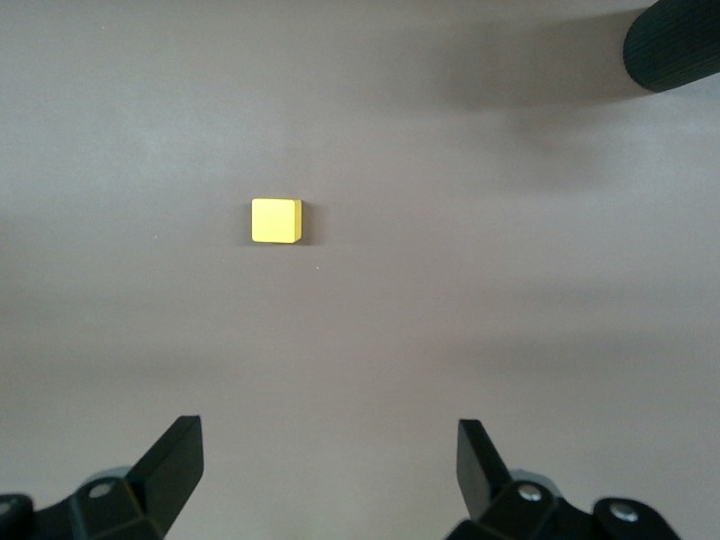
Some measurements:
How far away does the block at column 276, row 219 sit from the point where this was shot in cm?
approximately 49.9 cm

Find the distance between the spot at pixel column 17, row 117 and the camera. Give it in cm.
approximately 53.9 cm

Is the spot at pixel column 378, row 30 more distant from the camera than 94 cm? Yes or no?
no

